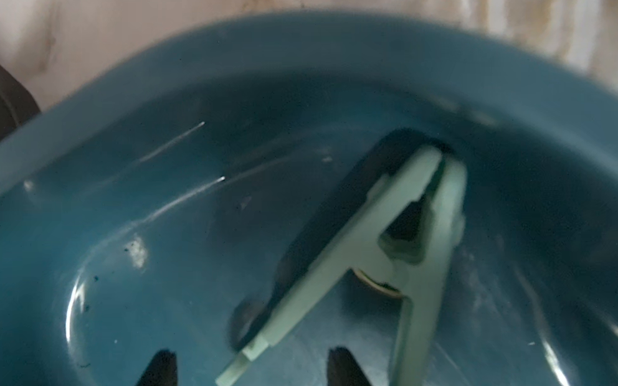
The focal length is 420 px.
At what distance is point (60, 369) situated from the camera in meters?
0.13

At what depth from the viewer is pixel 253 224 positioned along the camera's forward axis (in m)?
0.11

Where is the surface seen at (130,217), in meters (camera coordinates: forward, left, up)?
(0.117, 0.052, -0.006)

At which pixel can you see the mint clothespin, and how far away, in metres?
(331, 265), 0.101 metres

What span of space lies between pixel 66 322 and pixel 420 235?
11.1cm

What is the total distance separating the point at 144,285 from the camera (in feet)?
0.41

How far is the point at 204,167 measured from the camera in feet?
0.35

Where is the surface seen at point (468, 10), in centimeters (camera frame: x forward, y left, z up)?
(9.4, -3.5, 3.8)

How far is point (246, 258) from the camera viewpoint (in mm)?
115

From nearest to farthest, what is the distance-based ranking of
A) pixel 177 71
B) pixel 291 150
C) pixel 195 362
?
pixel 177 71, pixel 291 150, pixel 195 362

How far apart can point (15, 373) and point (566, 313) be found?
14.1cm

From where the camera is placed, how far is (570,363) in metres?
0.10

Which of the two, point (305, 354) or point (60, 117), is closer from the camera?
point (60, 117)

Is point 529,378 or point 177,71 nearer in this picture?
point 177,71

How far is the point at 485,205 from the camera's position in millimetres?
97

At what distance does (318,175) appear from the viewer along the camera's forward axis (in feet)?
0.34

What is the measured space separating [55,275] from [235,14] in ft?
0.30

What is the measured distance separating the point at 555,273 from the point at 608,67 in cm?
4.0
